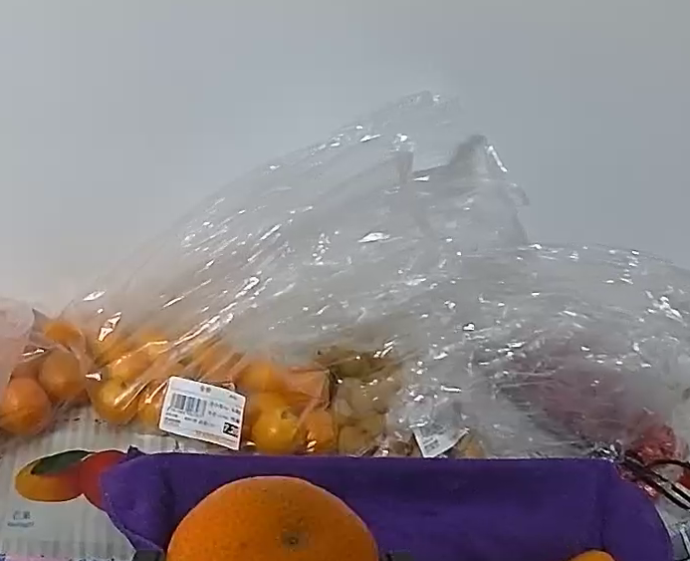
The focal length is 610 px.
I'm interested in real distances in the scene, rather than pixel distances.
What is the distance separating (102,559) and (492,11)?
43.8 centimetres

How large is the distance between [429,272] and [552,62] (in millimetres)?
194

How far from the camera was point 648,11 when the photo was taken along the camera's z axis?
0.421m

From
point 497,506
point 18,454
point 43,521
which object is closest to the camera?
point 43,521

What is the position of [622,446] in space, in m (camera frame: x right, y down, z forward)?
(0.224, 0.121, 0.440)

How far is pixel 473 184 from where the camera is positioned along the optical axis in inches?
17.80

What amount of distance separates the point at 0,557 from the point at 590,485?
39.2 centimetres

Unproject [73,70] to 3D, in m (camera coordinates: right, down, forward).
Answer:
(-0.170, -0.146, 0.360)

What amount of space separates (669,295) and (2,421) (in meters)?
0.413

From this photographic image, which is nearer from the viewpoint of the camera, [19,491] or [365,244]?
[19,491]

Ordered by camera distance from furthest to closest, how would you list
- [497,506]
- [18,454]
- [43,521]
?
[497,506] → [18,454] → [43,521]

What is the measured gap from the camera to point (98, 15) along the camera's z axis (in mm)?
347

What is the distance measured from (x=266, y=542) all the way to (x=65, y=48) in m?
0.362

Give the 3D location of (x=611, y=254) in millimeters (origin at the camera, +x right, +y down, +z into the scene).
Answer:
(166, -22, 358)

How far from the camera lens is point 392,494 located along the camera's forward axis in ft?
1.205

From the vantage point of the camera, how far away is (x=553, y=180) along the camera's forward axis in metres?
0.484

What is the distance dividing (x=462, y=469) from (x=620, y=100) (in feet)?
1.063

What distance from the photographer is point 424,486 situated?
37.3 centimetres

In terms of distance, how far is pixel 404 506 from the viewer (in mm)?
369

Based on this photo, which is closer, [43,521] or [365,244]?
[43,521]

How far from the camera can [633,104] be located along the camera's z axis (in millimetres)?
462

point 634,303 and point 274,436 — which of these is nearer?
point 634,303

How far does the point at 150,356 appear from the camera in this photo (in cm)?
38.5
